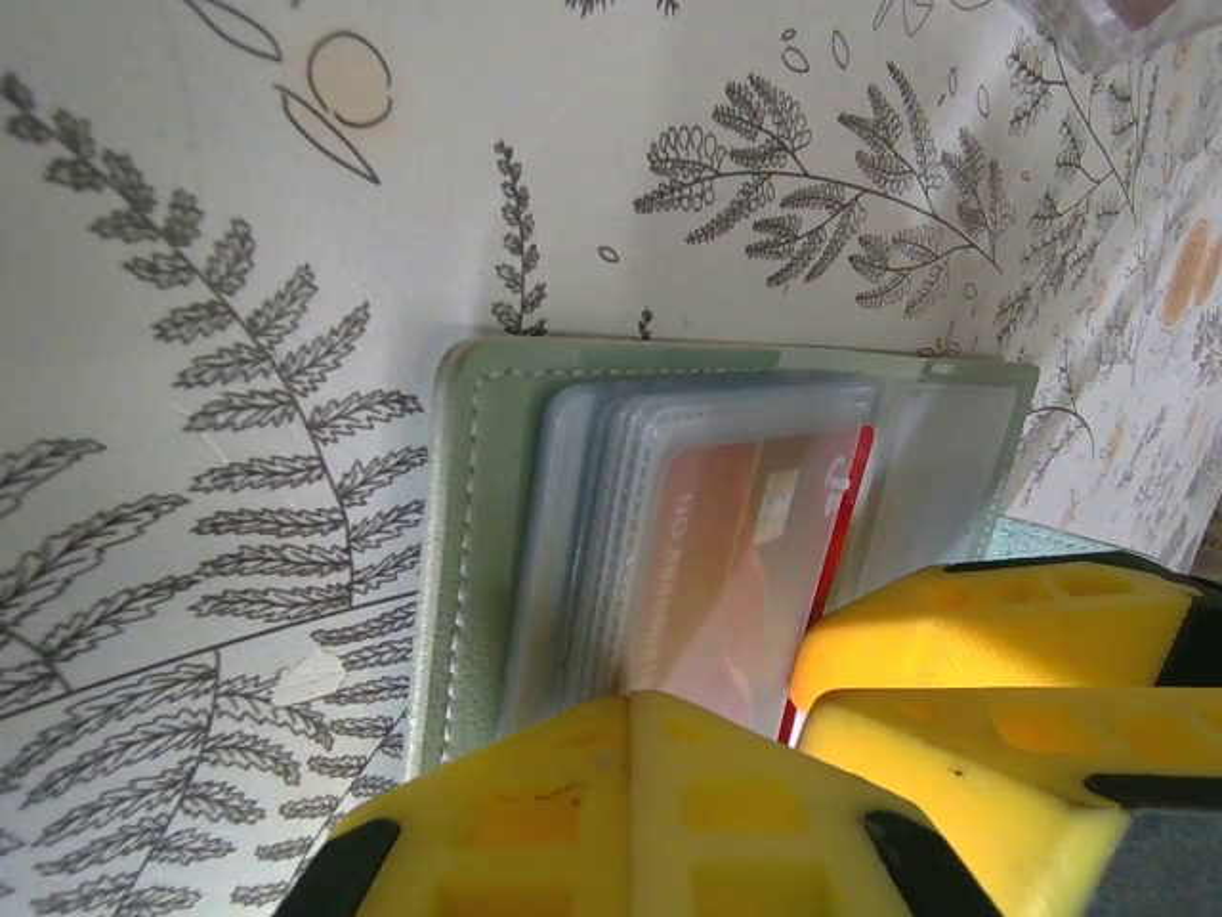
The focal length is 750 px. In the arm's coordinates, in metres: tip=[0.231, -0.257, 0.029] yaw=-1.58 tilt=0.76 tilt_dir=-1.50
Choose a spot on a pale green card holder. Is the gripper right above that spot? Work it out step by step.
Pale green card holder: pixel (499, 383)
Going straight down, the gripper lands at: (554, 675)
Error right in the image ≈ -0.008 m
Error up in the image ≈ 0.046 m
Image right, in the arm's axes = (cos(yaw), sin(yaw)) = (cos(-1.58), sin(-1.58)) = (-0.009, -1.000)
Image up, in the arm's axes = (-sin(yaw), cos(yaw)) = (1.000, -0.009)
Move = error right × image right + error up × image up = -0.008 × (-0.009, -1.000) + 0.046 × (1.000, -0.009) = (0.046, 0.008) m
New position = tip + move = (0.231, -0.257) + (0.046, 0.008) = (0.277, -0.249) m
Distance to move = √(0.046² + 0.008²) = 0.047 m
Lined up (within 0.02 m)? 0.047 ≥ 0.02, so no
